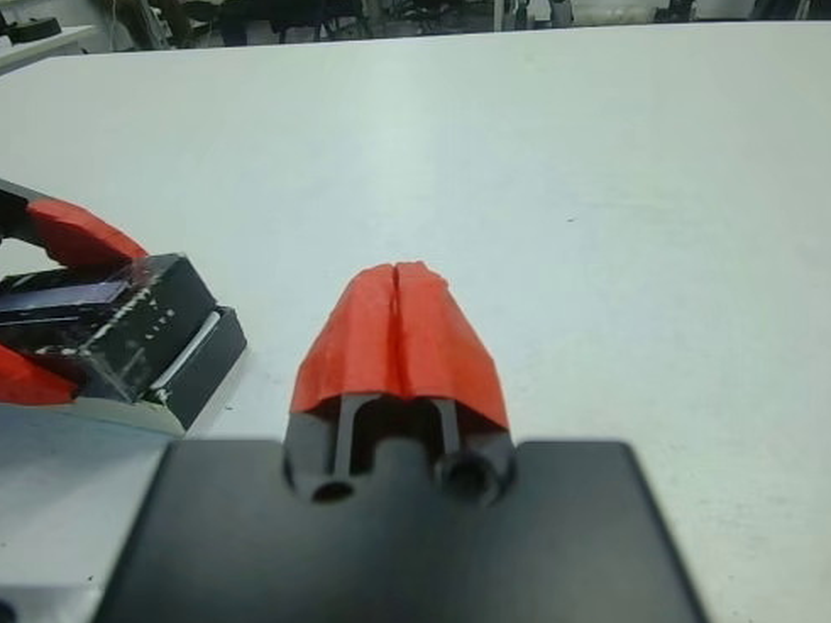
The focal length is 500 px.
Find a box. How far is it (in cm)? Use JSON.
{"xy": [181, 374], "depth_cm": 17.6}
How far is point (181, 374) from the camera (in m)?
0.176
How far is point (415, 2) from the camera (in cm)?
312.4
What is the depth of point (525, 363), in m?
0.187
